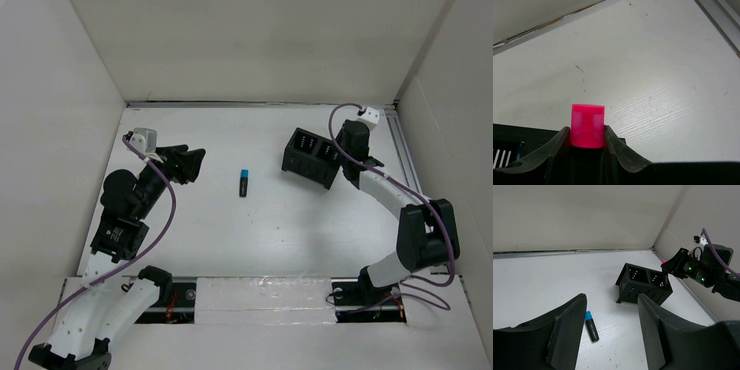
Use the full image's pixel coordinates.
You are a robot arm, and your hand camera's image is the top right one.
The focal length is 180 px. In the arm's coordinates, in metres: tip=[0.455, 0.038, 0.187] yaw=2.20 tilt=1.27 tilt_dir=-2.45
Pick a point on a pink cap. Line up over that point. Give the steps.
Pink cap: at (588, 125)
Going straight down, the gripper lands at: (587, 129)
Error right in the image ~ 0.004 m
Error up in the image ~ -0.002 m
Image right, in the arm's axes = (cos(yaw), sin(yaw)) = (cos(2.20), sin(2.20)) = (-0.589, 0.808)
Image up, in the arm's axes = (-sin(yaw), cos(yaw)) = (-0.808, -0.589)
Move = error right * image right + error up * image up = 0.004 * (-0.589, 0.808) + (-0.002) * (-0.808, -0.589) = (-0.001, 0.004) m
New position = tip + move = (0.455, 0.038) + (-0.001, 0.004) = (0.454, 0.042) m
Distance to move = sqrt((-0.001)**2 + 0.004**2) = 0.004 m
Lined up to begin with (within 0.02 m)? 0.004 < 0.02, so yes
